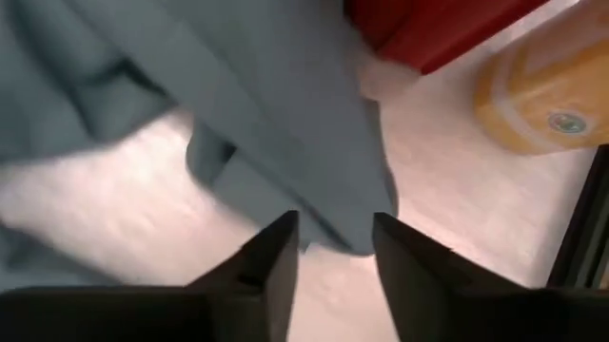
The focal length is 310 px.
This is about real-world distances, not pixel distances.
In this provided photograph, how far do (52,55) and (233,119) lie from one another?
4.18 inches

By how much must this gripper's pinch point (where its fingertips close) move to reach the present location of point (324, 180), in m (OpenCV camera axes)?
(0.001, -0.014, 0.078)

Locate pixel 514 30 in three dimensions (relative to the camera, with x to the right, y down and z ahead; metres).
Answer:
(0.171, -0.116, 0.250)

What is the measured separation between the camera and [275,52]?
0.576 ft

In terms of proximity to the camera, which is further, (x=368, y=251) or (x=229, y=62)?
(x=229, y=62)

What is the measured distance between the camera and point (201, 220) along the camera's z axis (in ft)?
0.60

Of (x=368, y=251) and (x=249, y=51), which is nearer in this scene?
(x=368, y=251)

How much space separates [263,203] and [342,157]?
2.19 inches

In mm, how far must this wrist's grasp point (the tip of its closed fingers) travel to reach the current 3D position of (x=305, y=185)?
77

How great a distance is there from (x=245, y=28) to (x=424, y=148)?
5.64 inches

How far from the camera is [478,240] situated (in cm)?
22.2

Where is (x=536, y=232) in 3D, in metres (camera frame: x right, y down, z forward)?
(0.176, 0.046, 0.233)

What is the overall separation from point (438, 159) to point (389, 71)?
2.83 inches

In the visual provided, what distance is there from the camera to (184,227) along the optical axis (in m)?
0.18

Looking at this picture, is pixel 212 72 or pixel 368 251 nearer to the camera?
pixel 368 251

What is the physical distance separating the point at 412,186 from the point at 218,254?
0.446ft

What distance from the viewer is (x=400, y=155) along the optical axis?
0.22 metres

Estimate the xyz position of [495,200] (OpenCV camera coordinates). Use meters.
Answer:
(0.141, 0.021, 0.229)

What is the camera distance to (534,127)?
0.650ft

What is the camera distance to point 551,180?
0.24m

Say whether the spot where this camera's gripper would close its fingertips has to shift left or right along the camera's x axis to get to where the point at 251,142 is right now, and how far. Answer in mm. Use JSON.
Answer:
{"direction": "left", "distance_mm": 42}

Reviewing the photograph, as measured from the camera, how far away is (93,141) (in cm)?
17.3

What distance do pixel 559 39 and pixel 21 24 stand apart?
29.5cm

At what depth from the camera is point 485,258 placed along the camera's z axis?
22.1 centimetres

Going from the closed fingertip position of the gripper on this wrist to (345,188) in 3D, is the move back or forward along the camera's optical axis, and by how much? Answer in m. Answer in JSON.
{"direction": "forward", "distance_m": 0.081}
